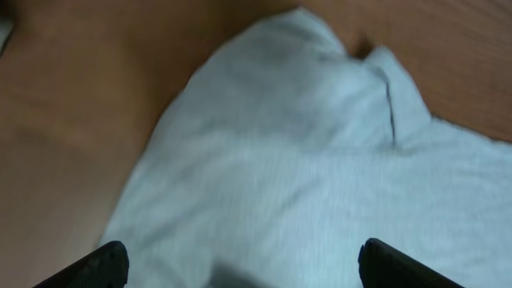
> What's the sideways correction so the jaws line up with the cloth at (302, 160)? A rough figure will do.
5 cm to the right
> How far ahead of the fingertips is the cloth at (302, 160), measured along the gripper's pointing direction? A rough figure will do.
14 cm
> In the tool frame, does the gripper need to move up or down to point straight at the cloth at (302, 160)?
down
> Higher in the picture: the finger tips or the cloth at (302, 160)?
the cloth at (302, 160)
